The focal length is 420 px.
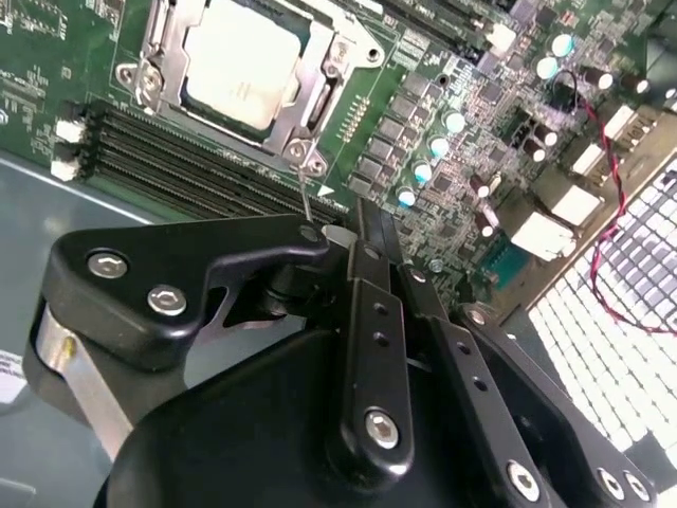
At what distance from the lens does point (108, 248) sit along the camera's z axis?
7.6 cm

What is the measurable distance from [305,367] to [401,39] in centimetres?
14.9

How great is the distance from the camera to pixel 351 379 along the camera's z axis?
0.069 m

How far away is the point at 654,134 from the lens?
0.169m

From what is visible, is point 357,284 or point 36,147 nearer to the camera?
point 357,284

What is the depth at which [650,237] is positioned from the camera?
0.502 ft

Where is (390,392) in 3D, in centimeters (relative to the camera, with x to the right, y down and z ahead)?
(0.9, 2.3, 7.0)

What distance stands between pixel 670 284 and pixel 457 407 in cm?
11.0

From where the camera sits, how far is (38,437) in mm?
121

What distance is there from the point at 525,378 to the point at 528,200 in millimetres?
117

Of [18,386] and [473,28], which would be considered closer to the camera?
[18,386]

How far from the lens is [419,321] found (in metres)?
0.102

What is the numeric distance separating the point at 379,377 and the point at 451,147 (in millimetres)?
149

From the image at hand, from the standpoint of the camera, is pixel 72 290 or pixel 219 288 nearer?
pixel 72 290

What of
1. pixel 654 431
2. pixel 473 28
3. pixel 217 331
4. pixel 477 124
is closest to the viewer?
pixel 217 331

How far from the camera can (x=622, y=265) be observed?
160 millimetres

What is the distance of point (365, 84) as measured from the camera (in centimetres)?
18.3

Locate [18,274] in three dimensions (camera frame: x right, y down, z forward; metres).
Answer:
(-0.122, 0.009, 0.159)

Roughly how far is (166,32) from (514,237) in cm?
17.1

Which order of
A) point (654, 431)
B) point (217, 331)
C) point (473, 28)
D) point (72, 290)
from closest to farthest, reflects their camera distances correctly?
1. point (72, 290)
2. point (217, 331)
3. point (654, 431)
4. point (473, 28)

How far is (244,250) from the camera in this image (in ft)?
0.309

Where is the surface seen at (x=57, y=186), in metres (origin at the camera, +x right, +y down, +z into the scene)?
(-0.138, -0.032, 0.206)

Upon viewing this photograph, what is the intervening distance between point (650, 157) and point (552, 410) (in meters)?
0.131
